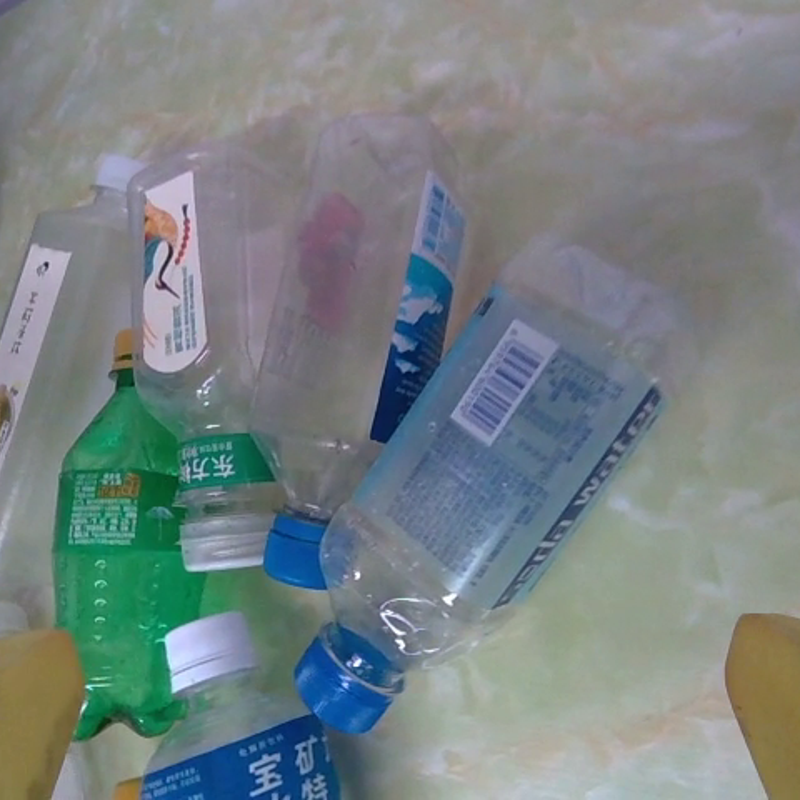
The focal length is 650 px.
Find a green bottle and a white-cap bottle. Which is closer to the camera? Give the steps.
Green bottle: at (127, 590), depth ~ 24.2 cm
White-cap bottle: at (245, 742), depth ~ 20.2 cm
Depths: 20.2 < 24.2
Answer: white-cap bottle
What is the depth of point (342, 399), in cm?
21.0
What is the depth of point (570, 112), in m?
0.24
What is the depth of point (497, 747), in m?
0.21
